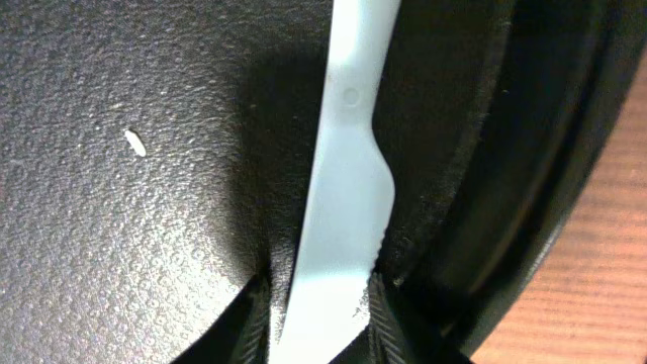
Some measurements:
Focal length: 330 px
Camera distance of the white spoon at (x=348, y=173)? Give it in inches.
3.4 inches.
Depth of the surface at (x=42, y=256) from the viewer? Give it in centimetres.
9.4 centimetres.
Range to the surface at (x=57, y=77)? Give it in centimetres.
7.9 centimetres.
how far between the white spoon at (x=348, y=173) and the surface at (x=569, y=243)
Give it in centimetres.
6.8 centimetres.
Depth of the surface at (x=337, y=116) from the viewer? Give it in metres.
0.082 metres.
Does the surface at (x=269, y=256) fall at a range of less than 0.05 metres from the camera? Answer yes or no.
No.
